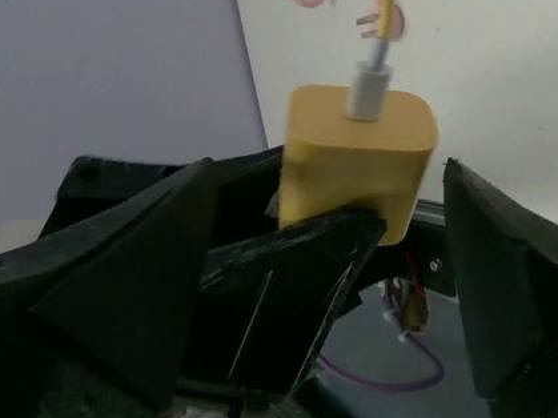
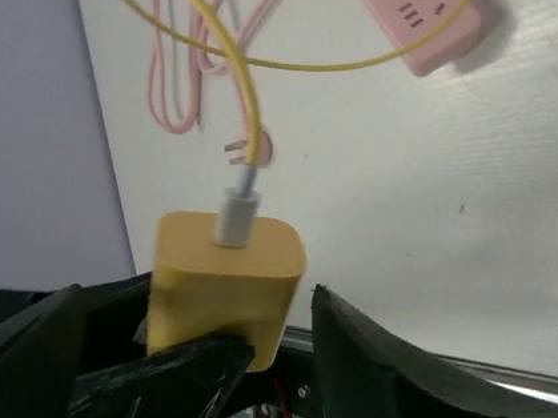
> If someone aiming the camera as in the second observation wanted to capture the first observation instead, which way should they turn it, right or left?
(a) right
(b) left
(b) left
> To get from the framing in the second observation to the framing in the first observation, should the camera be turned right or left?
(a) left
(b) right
(a) left
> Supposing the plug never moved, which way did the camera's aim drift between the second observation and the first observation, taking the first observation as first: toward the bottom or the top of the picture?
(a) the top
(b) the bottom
(a) the top
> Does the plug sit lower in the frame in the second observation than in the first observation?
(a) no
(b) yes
(b) yes
